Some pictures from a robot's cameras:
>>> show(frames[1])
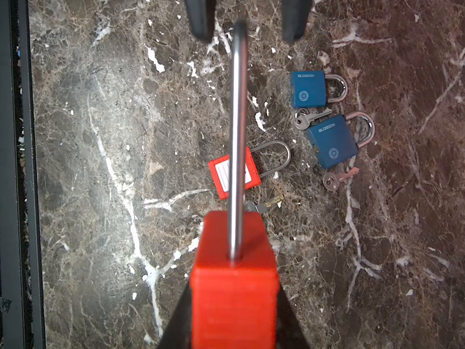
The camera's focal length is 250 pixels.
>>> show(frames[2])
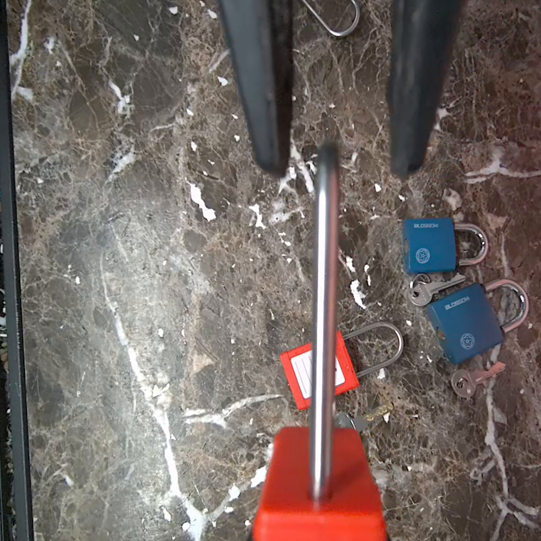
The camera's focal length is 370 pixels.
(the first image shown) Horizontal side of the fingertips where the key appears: right
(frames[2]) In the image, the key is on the right.
